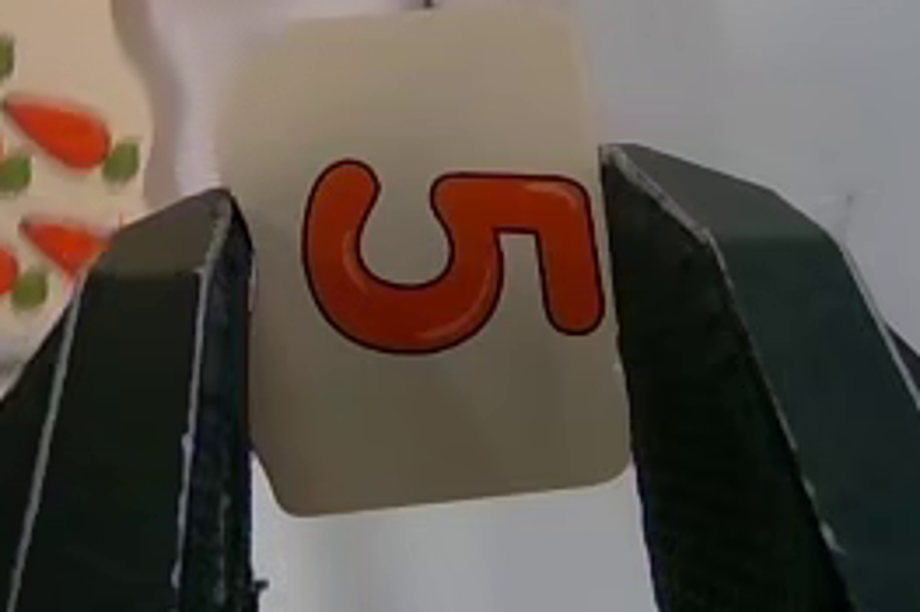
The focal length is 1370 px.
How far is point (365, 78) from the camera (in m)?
0.099
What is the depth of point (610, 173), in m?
0.097
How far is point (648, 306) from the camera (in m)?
0.090
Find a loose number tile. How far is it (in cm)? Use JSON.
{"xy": [442, 257], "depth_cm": 9.6}
